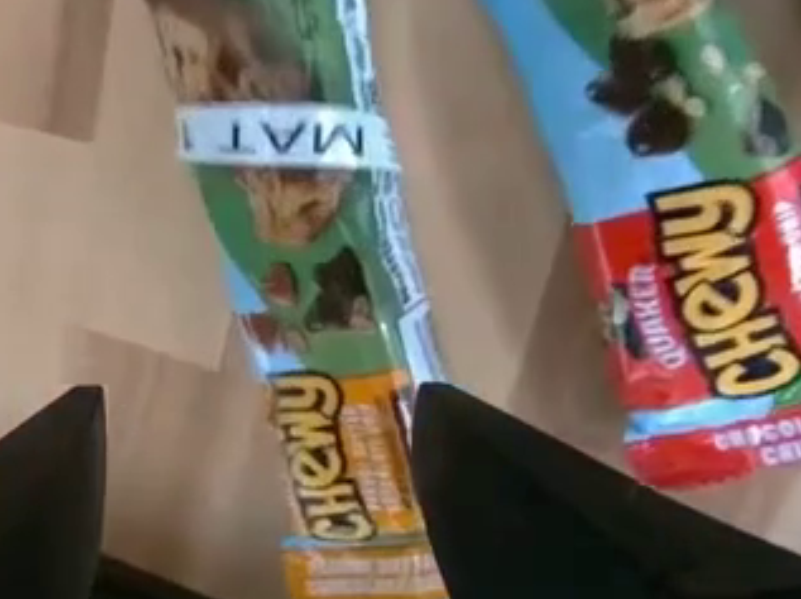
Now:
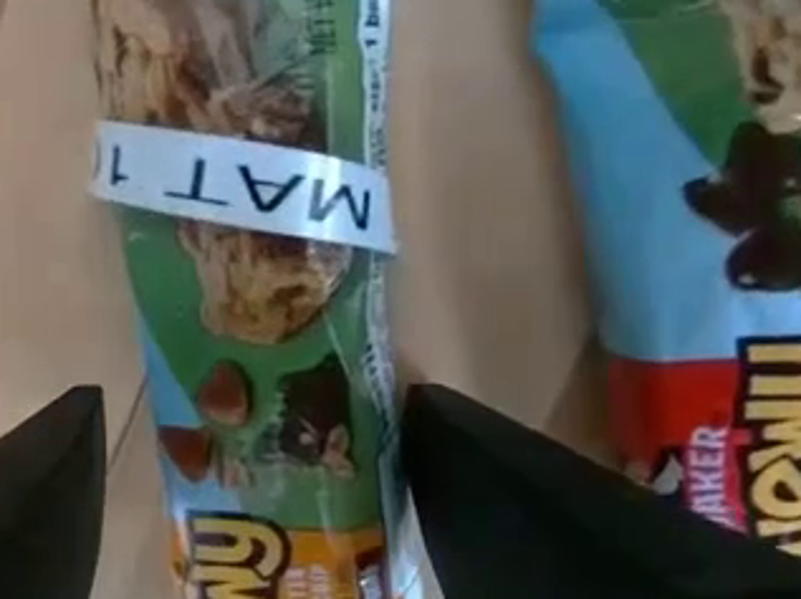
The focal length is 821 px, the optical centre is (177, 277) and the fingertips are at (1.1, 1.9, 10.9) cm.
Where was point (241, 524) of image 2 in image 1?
[306, 378]
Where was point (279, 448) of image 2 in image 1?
[321, 319]
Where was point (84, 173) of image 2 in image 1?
[174, 147]
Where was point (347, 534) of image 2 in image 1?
[381, 377]
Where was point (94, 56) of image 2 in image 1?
[164, 66]
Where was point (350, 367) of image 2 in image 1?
[363, 255]
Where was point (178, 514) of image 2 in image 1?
[262, 377]
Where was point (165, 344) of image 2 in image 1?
[236, 258]
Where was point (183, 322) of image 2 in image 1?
[245, 239]
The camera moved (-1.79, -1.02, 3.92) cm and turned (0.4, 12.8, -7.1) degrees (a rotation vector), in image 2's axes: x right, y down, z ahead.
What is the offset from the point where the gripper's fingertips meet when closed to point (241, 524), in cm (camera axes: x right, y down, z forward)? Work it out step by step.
Same point in image 1: (306, 378)
Lens distortion: small
Corrected for the turn = (306, 378) rotated by (-0.4, -12.8, 7.1) degrees = (108, 387)
Shift in y = 387 - 524 = -137 px
Pixels from centre = 387 - 277 = 110 px
Depth = (focal length * move down - pixels from centre * move ahead) / shift = (821 * (-1.02) - 110 * 3.92) / (-137) = (-837.42 - 431.2) / (-137) = -1268.62 / (-137) = 9.3 cm
Right of the camera = (x - centre x) * depth / focal length = (241 - 177) * 9.3 / 821 = 0.7 cm
Down from the camera = (y - centre y) * depth / focal length = (524 - 277) * 9.3 / 821 = 2.8 cm
Offset = (right, down, depth) - fingertips = (0.7, 2.8, 9.3) - (1.1, 1.9, 10.9) = (-0.4, 0.9, -1.6) cm
Between the fingers? yes
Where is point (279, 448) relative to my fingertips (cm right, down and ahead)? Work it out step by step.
Same point in image 1: (321, 319)
Lens distortion: small
Corrected for the turn = (321, 319) rotated by (-0.4, -12.8, 7.1) degrees = (130, 330)
Shift in x = 130 - 279 = -149 px
Pixels from centre = 130 - 177 = -47 px
Depth = (focal length * move right - pixels from centre * move ahead) / shift = (821 * (-1.79) - (-47) * 3.92) / (-149) = (-1469.59 - (-184.24)) / (-149) = -1285.35 / (-149) = 8.6 cm
Right of the camera = (x - centre x) * depth / focal length = (279 - 177) * 8.6 / 821 = 1.1 cm
Down from the camera = (y - centre y) * depth / focal length = (448 - 277) * 8.6 / 821 = 1.8 cm
Offset = (right, down, depth) - fingertips = (1.1, 1.8, 8.6) - (1.1, 1.9, 10.9) = (0.0, -0.1, -2.3) cm
Between the fingers? yes
